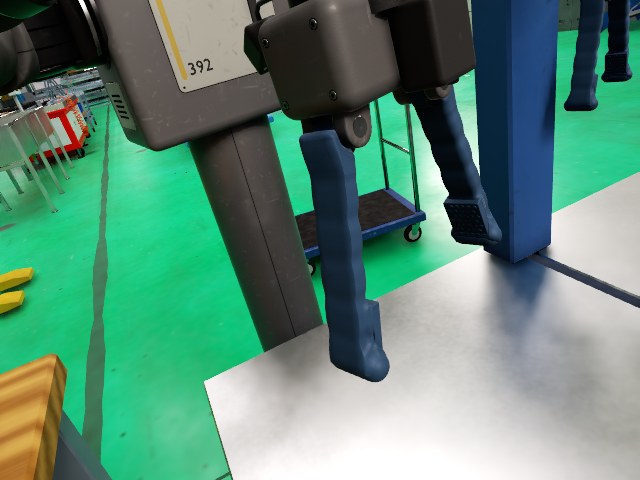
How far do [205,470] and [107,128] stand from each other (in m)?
10.329

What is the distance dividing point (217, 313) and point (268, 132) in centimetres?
151.6

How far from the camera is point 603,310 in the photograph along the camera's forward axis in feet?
1.641

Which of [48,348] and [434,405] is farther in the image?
[48,348]

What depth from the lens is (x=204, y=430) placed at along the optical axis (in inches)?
58.06

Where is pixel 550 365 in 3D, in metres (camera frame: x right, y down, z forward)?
(0.242, 0.132, 0.448)

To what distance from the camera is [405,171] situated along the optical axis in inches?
128.13

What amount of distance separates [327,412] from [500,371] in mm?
190

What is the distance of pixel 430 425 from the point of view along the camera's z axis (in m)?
0.417

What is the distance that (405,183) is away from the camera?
9.987 feet

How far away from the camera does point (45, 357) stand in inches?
22.03

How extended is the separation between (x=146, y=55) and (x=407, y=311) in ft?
1.605

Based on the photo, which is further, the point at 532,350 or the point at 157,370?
the point at 157,370

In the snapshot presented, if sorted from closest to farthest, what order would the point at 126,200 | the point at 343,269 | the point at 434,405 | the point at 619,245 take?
the point at 343,269
the point at 434,405
the point at 619,245
the point at 126,200

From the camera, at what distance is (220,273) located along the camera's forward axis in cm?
245.8

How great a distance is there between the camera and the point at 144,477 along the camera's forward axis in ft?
4.463

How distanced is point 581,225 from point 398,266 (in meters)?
1.457

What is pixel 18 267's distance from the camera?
325.1cm

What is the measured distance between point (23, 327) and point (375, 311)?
110.68 inches

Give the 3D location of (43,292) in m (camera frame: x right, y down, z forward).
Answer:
(-1.786, 0.339, 2.756)

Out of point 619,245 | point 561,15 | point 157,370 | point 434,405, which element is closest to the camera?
point 434,405

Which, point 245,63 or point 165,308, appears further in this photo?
point 165,308

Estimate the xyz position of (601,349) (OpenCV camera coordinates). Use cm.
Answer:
(29.8, 11.6, 45.2)
